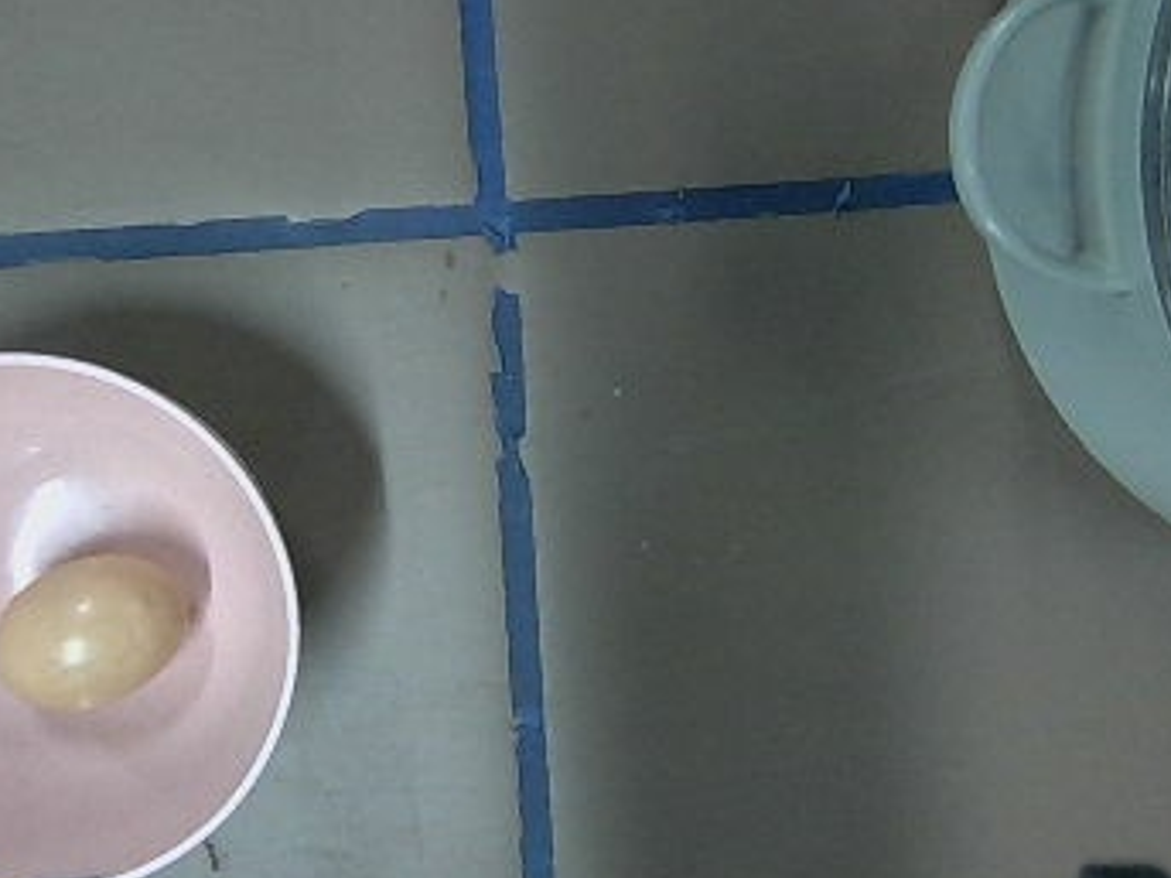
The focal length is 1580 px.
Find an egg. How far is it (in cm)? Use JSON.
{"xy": [97, 633], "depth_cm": 45.3}
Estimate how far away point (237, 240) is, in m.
0.481
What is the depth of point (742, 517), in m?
0.483
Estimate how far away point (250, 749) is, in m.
0.427
